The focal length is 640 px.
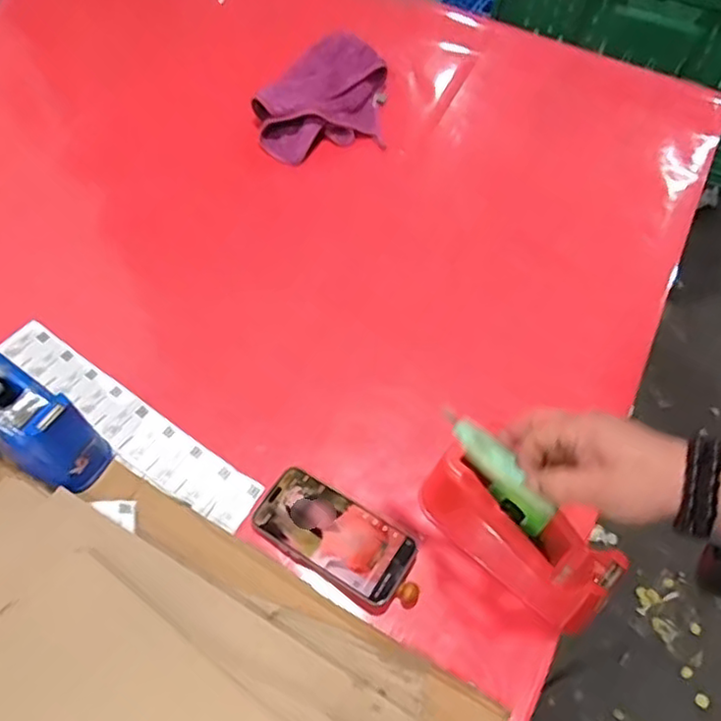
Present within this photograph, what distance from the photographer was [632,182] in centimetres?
93.5

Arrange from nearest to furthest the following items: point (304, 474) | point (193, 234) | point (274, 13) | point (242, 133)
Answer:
point (304, 474)
point (193, 234)
point (242, 133)
point (274, 13)

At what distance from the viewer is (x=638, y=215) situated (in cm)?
91.9

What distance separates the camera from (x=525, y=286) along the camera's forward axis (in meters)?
0.894

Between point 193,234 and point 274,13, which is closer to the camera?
point 193,234

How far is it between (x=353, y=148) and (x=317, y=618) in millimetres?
698

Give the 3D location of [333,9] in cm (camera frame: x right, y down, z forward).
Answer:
(-4.9, -63.8, 117.1)

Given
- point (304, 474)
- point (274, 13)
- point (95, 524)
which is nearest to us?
point (95, 524)

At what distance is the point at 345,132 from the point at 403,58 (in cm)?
24.7

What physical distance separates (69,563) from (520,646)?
436 mm

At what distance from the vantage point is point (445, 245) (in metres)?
0.926

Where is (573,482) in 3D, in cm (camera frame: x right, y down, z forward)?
(15.0, 8.6, 45.5)

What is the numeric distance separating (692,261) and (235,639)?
1.826m

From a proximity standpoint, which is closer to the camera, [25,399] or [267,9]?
[25,399]

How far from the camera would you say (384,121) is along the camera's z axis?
103.1 cm

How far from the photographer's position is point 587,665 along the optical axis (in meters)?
1.322

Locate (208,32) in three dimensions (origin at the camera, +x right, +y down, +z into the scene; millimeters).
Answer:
(-278, -599, 1179)

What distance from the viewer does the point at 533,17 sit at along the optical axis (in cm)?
131.5

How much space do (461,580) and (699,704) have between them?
3.266ft

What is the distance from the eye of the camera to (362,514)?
667 millimetres

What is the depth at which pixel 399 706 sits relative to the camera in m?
0.562

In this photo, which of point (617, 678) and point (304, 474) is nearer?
point (304, 474)

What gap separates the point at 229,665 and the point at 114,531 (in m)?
0.169
